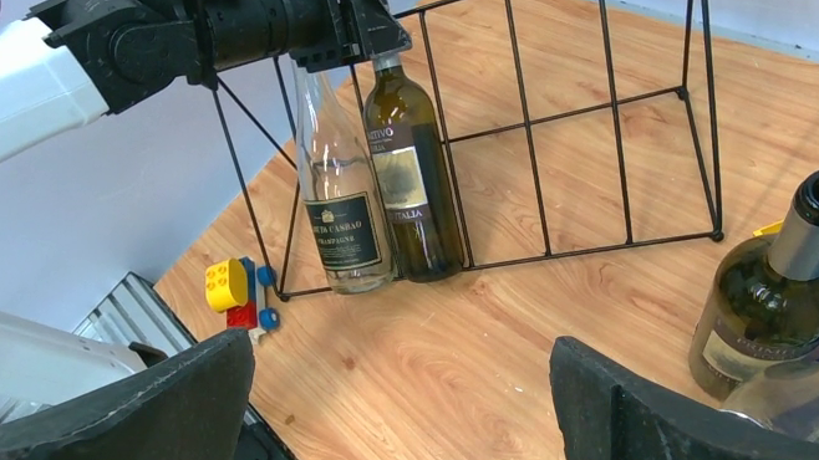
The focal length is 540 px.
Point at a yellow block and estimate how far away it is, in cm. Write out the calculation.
Pixel: (225, 274)
Endpoints: (218, 262), (233, 307)
Size in the image = √((233 − 218)² + (307 − 262)²) = 47 px
Actual size ≈ 5.8 cm
Depth = focal length × actual size ÷ size in the image = 540 × 5.8 ÷ 47 = 66.6 cm
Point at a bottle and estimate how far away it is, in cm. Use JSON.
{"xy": [779, 299], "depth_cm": 30.9}
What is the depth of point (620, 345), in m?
0.53
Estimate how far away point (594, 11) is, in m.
0.73
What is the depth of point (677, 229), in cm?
56.0
